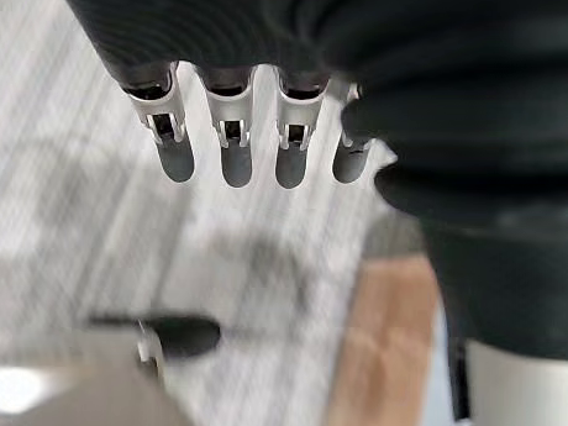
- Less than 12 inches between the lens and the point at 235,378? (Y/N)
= N
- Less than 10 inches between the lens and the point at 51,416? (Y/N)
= Y
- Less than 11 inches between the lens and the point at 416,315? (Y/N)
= N
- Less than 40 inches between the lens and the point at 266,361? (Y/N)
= Y
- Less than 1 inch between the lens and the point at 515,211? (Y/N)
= N
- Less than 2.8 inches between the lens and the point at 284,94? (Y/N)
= N
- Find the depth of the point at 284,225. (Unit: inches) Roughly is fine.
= 23
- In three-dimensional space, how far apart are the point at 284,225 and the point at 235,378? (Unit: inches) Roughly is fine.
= 9
